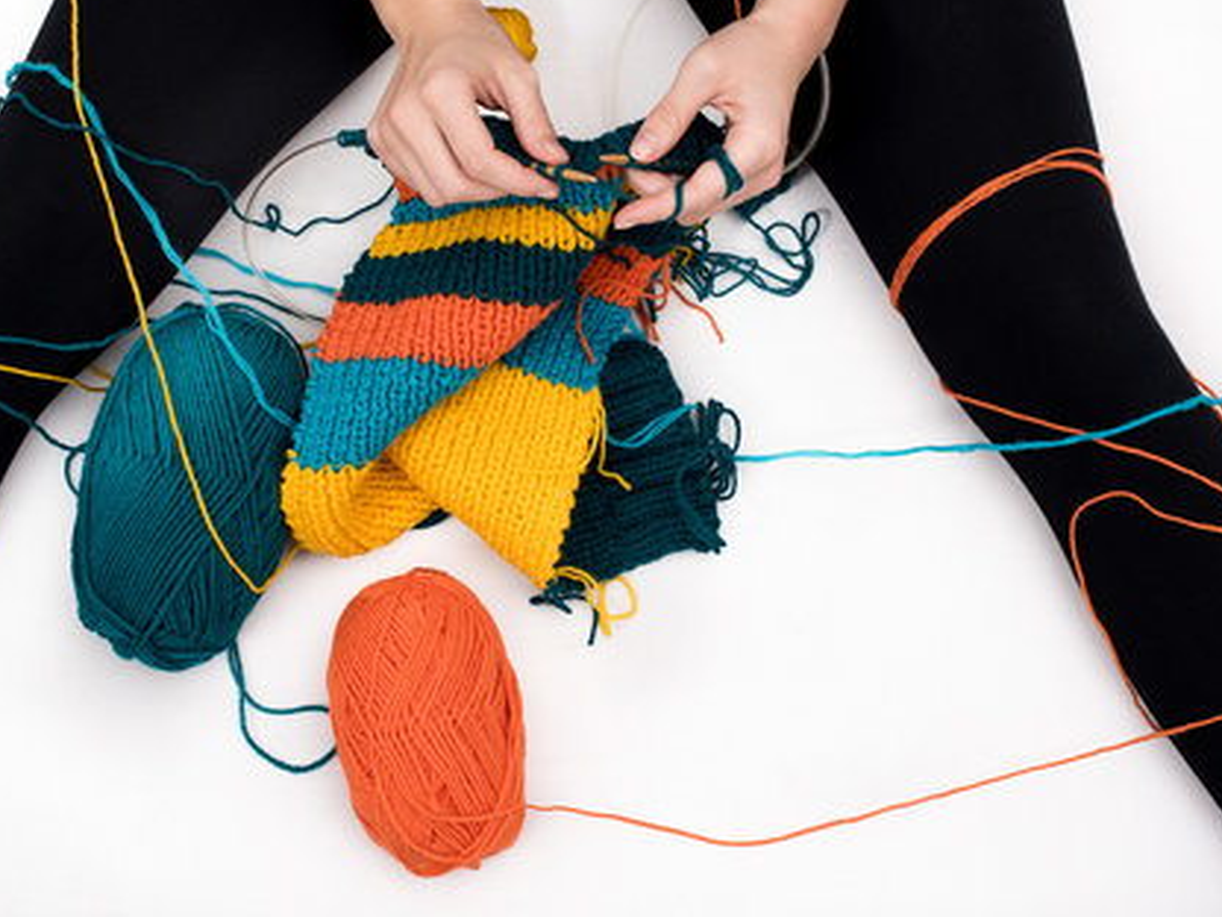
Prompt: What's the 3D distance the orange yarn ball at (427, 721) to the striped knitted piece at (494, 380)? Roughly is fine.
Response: About 17 centimetres.

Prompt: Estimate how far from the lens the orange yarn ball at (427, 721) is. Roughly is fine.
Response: About 71 centimetres.

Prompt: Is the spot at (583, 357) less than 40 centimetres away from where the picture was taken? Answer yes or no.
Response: No.

